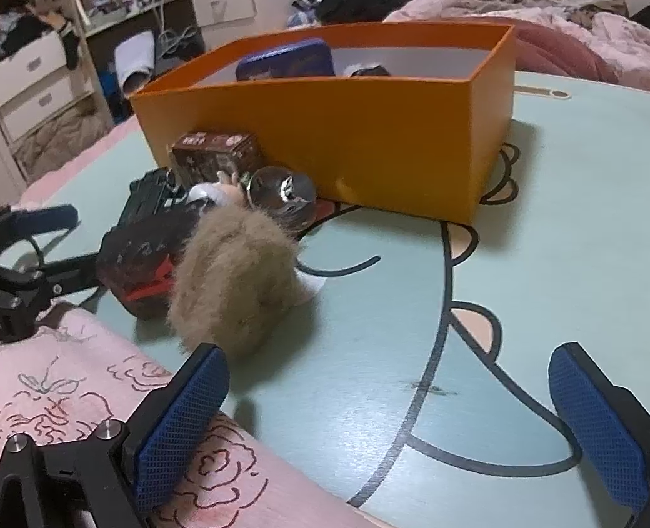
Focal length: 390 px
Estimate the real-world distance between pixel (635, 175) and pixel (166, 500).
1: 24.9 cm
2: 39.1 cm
1
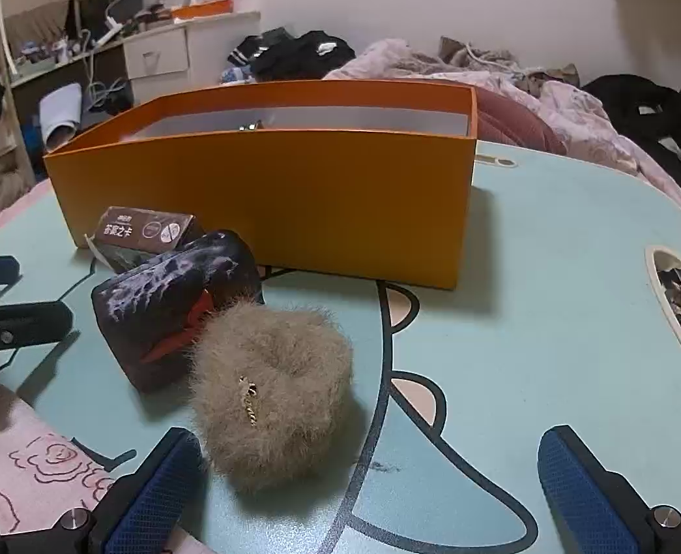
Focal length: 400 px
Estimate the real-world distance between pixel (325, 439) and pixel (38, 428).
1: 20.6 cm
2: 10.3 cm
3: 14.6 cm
2
